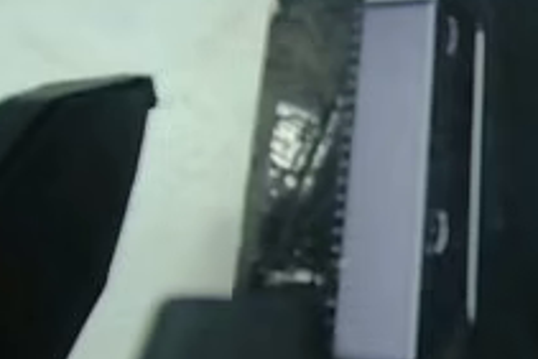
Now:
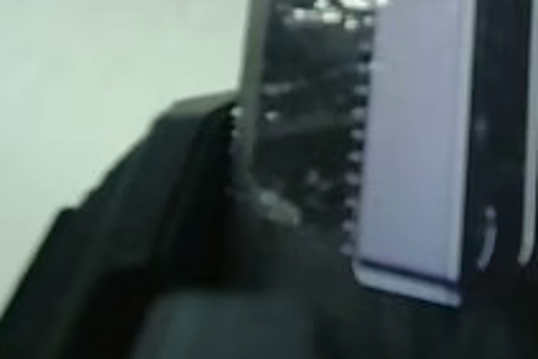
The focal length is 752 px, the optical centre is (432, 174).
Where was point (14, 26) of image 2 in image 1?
out of view
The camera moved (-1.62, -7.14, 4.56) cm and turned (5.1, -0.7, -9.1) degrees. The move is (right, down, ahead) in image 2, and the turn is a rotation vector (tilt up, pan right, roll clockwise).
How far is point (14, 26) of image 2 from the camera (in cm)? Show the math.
Match in image 1: out of view, so can't triangulate
Estimated depth ≈ 14.2 cm
